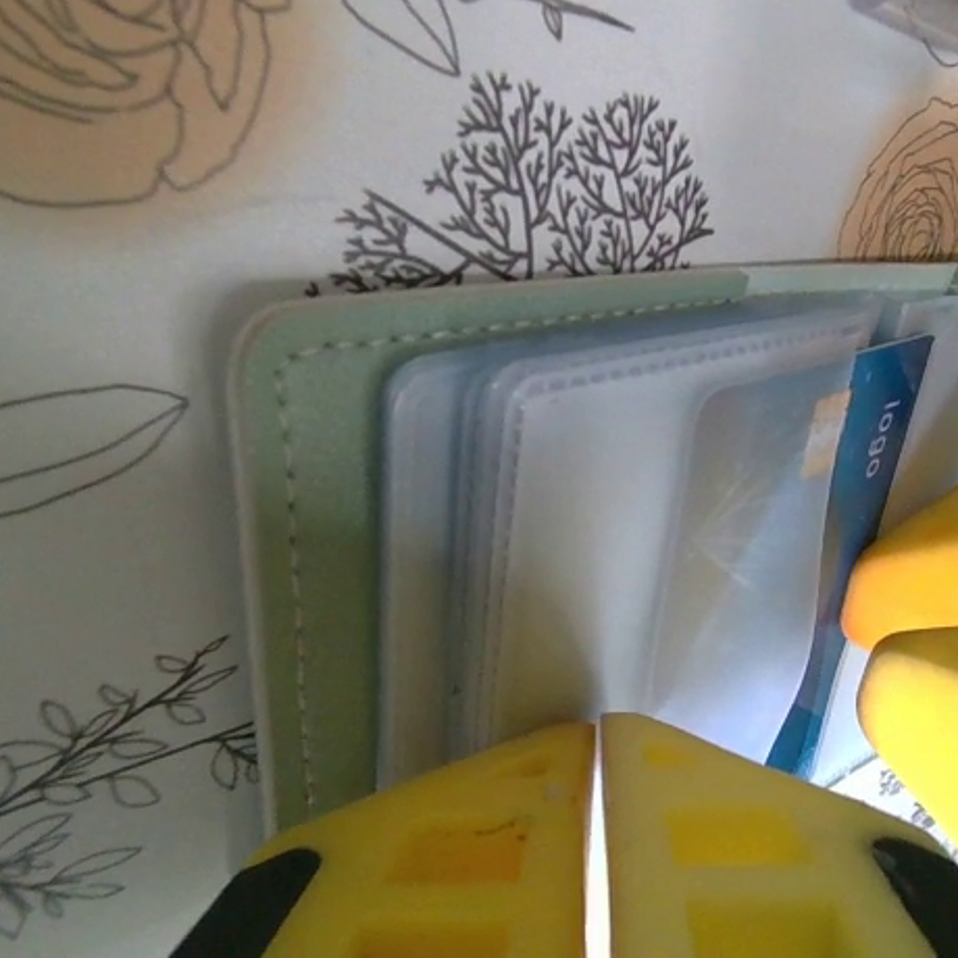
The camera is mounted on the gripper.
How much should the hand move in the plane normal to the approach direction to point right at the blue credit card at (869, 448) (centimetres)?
4.0 centimeters right / 2.2 centimeters up
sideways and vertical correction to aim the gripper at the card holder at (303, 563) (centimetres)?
2.6 centimeters left / 3.2 centimeters up
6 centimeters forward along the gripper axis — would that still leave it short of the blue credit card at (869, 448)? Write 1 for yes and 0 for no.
0
